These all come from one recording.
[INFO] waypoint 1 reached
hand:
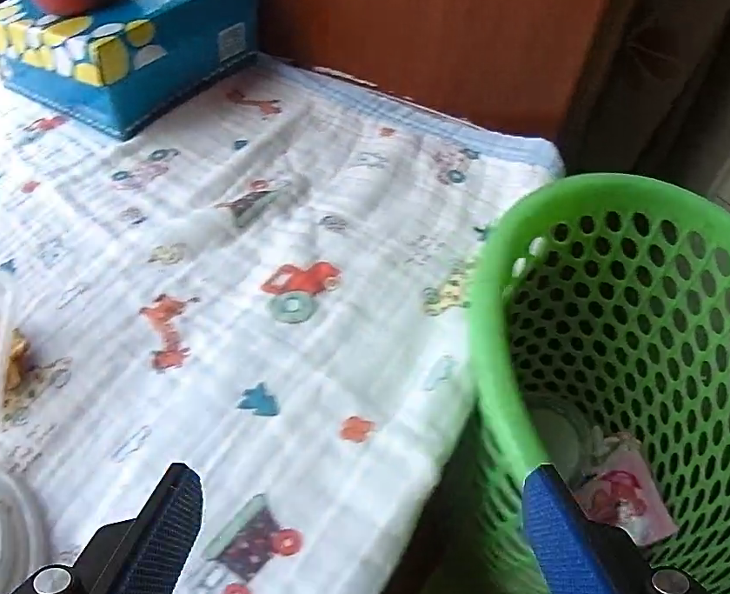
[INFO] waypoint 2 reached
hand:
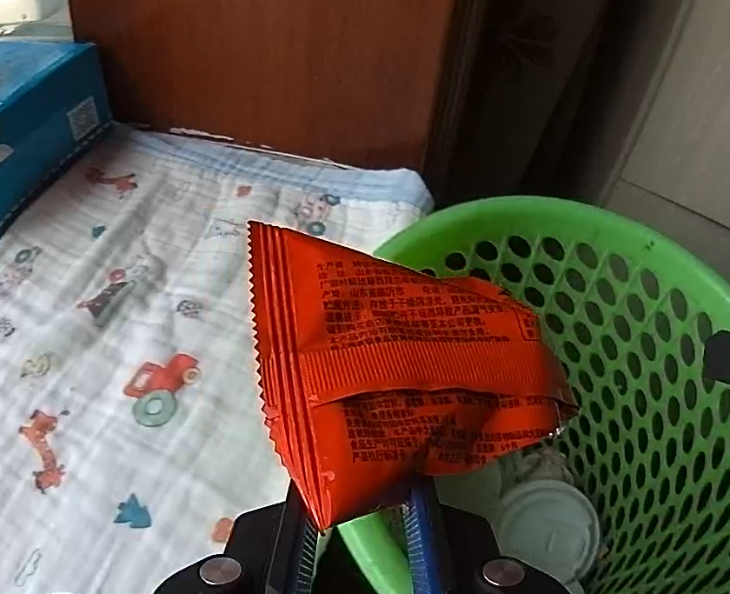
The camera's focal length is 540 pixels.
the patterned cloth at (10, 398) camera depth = 24.6cm.
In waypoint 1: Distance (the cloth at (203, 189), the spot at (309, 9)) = 18.7cm.
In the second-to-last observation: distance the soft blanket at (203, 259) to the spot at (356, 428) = 13.1cm.
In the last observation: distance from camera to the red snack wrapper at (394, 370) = 9.8cm.
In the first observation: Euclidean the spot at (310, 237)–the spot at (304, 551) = 17.3cm.
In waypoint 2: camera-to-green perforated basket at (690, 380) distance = 30.1cm.
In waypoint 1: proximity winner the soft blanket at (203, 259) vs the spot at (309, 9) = The soft blanket at (203, 259).
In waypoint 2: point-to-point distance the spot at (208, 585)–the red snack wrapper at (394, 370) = 5.0cm.
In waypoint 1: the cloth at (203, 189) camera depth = 32.6cm.
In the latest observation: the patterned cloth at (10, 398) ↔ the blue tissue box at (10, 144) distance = 18.0cm.
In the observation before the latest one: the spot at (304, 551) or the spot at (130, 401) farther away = The spot at (130, 401).
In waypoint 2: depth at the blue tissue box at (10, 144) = 30.3cm.
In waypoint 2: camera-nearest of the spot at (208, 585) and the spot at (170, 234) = The spot at (208, 585).
